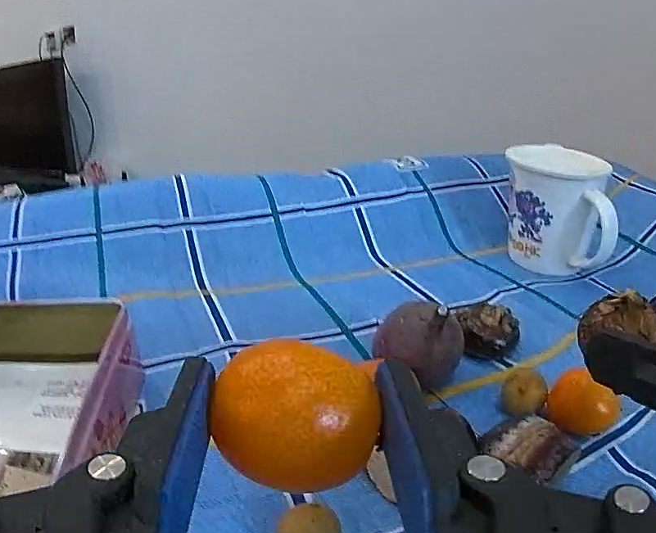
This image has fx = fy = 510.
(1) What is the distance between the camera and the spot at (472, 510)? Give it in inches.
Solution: 2.9
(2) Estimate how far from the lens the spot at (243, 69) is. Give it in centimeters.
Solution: 143.4
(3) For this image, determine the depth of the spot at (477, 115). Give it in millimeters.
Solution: 1283
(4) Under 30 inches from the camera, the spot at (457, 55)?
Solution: No.
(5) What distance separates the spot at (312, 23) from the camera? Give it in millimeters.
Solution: 1316
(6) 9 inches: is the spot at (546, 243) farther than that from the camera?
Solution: Yes.
